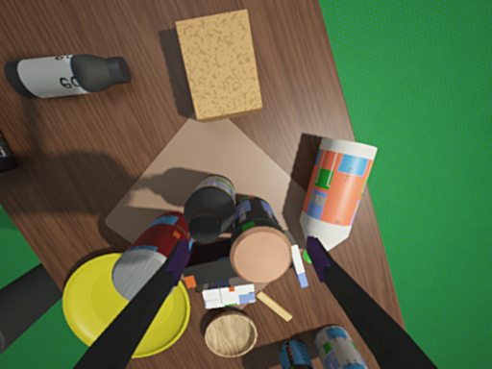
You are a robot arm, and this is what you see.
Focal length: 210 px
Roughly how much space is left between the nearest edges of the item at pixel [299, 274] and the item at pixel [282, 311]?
Approx. 6.7 cm.

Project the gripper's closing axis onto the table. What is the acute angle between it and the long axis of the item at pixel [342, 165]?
Approx. 77°.

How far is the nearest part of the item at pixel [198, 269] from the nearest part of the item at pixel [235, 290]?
Approx. 2.6 cm.

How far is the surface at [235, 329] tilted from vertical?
Approx. 90°.

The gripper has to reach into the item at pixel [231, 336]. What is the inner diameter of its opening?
Approx. 8.2 cm.

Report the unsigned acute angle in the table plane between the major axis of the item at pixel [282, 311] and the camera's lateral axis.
Approx. 44°.

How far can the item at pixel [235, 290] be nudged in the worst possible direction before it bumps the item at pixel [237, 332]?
Approx. 3.1 cm.

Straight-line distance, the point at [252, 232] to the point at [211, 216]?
Approx. 4.6 cm.

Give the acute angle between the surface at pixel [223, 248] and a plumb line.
Approx. 0°.

